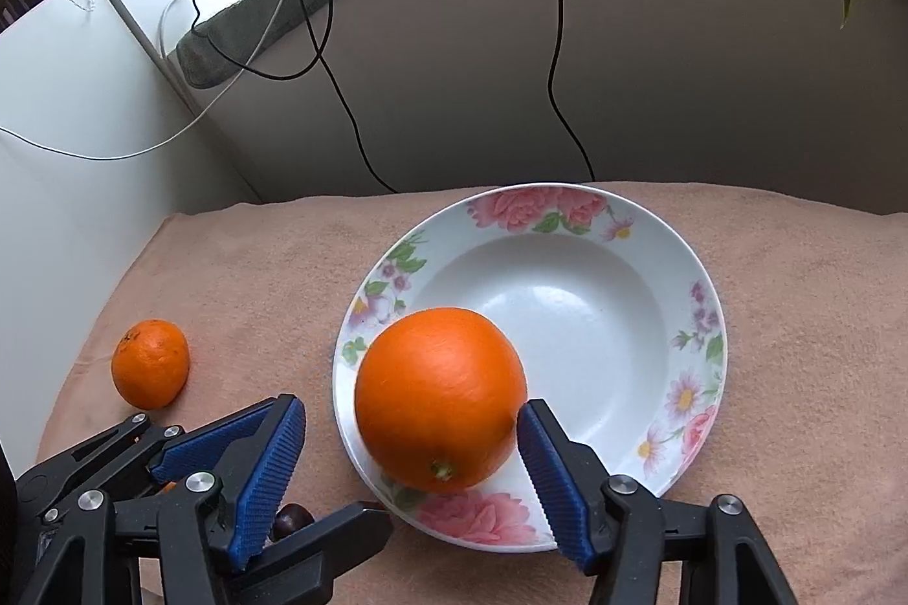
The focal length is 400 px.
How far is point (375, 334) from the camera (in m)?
0.201
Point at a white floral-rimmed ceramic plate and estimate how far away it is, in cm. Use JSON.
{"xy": [608, 309], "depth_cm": 17.7}
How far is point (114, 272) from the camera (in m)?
0.417
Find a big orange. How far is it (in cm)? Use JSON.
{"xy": [439, 388], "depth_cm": 11.3}
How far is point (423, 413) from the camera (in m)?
0.111
